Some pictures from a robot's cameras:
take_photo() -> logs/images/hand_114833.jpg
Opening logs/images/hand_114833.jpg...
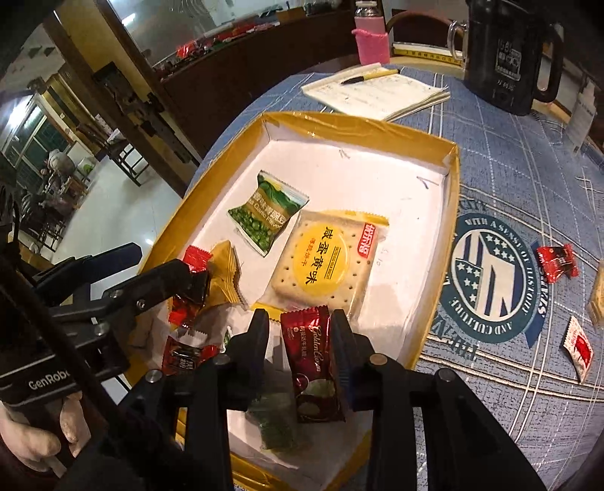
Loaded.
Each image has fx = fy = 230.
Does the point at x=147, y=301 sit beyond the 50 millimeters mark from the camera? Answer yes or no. yes
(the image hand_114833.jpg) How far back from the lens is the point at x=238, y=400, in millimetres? Roughly 63 millimeters from the viewpoint.
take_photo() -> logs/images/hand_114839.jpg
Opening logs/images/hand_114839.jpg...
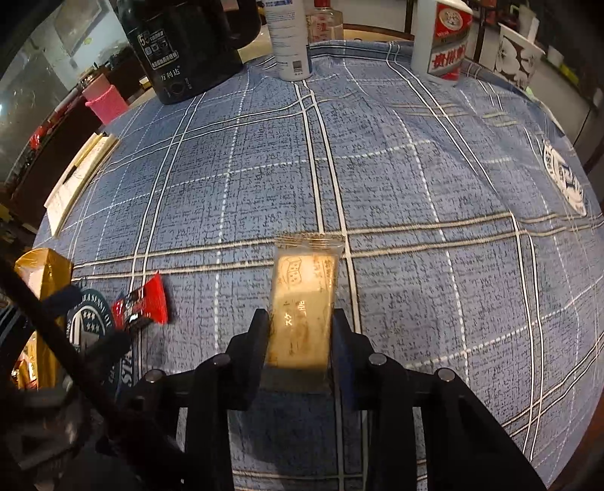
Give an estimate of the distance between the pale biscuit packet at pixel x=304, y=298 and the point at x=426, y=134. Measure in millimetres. Somewhere around 163 millimeters.
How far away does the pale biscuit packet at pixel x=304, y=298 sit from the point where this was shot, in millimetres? Depth: 125 millimeters.
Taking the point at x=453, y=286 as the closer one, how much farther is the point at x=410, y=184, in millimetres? Approximately 30 millimeters.
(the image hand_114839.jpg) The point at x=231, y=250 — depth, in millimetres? About 152 millimeters from the camera.
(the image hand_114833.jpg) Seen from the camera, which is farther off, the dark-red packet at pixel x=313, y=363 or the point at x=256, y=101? The point at x=256, y=101 lies farther out.
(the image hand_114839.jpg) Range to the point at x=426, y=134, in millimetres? 153 millimeters from the camera.
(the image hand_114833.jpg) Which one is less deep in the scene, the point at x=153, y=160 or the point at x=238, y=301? I'd say the point at x=238, y=301.
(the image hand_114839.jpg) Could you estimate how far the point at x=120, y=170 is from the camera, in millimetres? The depth is 221 millimeters.
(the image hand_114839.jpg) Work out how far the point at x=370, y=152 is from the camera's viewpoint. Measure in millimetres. Approximately 170 millimeters.
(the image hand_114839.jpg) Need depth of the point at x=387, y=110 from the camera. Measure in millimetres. About 165 millimeters.
